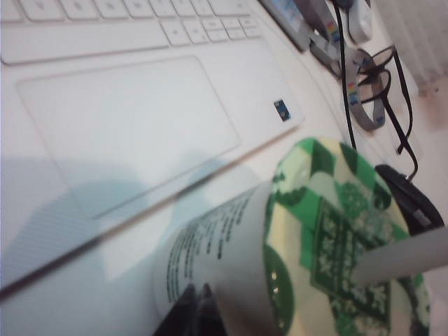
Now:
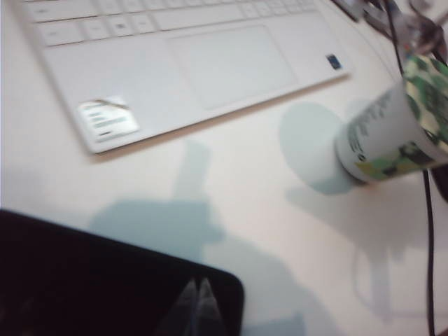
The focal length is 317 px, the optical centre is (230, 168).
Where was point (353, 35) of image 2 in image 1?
[299, 70]
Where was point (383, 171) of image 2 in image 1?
hidden
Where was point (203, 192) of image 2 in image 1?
out of view
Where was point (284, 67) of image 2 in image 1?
[224, 124]
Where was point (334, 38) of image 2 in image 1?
[282, 76]
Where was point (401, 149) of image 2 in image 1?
hidden
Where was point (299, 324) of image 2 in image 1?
out of view
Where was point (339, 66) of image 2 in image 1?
[288, 116]
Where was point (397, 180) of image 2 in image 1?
hidden
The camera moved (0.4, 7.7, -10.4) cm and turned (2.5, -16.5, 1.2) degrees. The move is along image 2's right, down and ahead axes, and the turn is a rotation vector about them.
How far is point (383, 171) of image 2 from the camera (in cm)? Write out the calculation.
In image 1: hidden, so can't triangulate
Depth ≈ 27.3 cm
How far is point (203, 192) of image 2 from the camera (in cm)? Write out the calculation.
In image 1: out of view, so can't triangulate
Depth ≈ 23.4 cm
